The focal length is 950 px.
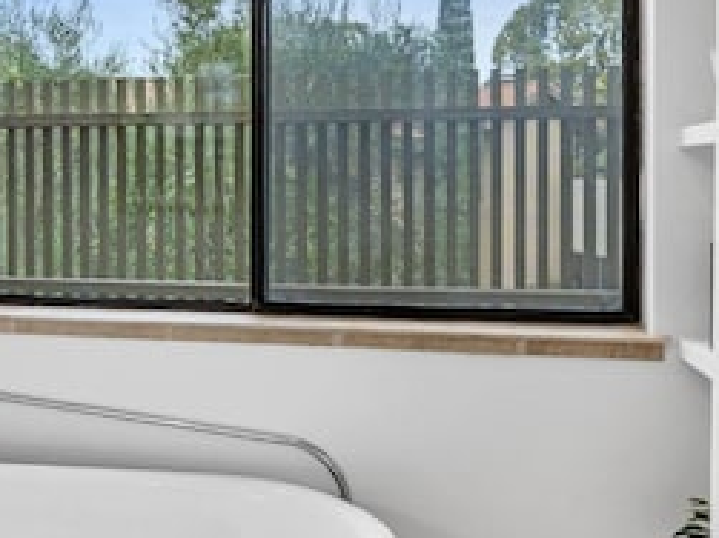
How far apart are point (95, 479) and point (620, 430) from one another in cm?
120

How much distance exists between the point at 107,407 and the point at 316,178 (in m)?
0.80

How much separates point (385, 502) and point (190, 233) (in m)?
0.85

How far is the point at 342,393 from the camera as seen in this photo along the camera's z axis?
231cm

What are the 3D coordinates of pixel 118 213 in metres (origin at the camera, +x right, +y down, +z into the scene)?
(-0.66, -0.15, 2.54)

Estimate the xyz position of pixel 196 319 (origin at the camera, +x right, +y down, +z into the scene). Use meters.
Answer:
(-0.42, 0.13, 2.42)

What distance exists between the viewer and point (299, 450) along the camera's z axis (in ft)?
7.64

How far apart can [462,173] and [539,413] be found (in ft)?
1.98

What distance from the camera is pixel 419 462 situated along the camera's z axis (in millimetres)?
2299

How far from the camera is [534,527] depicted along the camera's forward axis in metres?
2.28

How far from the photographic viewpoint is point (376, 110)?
2428mm

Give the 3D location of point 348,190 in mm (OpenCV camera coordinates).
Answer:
(-36, -207, 2454)

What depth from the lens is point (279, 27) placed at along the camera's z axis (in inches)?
96.1

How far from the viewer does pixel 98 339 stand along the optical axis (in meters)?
2.38

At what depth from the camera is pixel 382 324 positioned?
2.36 metres

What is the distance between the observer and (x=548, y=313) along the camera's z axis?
94.8 inches

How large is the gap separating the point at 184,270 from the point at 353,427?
0.63 meters

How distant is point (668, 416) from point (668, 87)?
731 mm
